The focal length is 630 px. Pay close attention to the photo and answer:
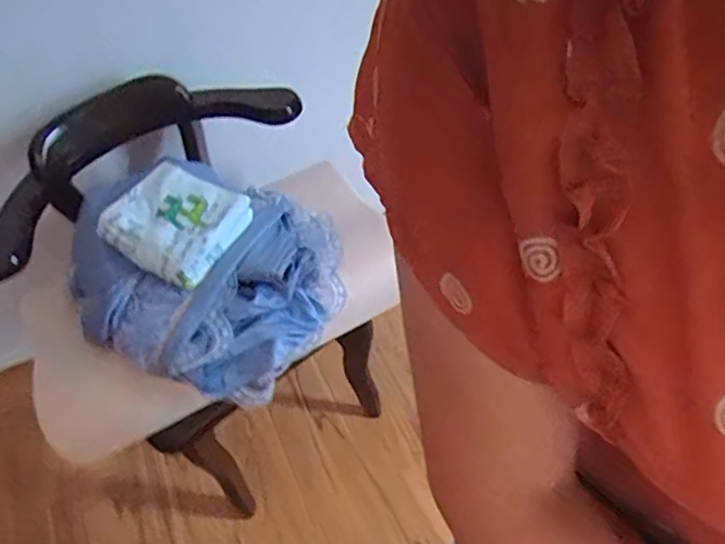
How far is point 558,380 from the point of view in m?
0.245

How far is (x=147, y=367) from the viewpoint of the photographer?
927 mm

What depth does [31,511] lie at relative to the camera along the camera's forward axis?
4.730 ft

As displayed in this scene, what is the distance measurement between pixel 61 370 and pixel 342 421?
2.243ft

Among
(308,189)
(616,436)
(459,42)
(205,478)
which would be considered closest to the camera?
(459,42)

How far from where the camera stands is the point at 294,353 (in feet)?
3.299

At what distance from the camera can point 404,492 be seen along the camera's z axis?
1.390 metres

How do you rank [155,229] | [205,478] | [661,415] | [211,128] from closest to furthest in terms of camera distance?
[661,415]
[155,229]
[211,128]
[205,478]

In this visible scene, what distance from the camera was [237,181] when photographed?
132.9cm

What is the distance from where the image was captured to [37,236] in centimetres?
107.3

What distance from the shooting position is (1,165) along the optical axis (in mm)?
1042

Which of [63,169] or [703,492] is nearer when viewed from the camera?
[703,492]

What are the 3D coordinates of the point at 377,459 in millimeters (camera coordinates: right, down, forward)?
(34, 431, 1450)

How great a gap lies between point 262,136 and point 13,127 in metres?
0.503

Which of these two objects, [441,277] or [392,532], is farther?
[392,532]

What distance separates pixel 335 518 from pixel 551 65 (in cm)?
133.0

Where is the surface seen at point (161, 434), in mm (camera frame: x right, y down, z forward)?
(-326, 264, 1025)

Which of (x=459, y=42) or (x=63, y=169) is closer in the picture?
(x=459, y=42)

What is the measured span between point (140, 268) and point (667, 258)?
887 mm

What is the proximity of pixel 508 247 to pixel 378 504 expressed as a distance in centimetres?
128.7

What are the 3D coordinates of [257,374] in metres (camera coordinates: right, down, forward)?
(-0.160, 0.157, 0.963)

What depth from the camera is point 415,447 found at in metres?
1.413

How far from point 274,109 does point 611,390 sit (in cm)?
96.1
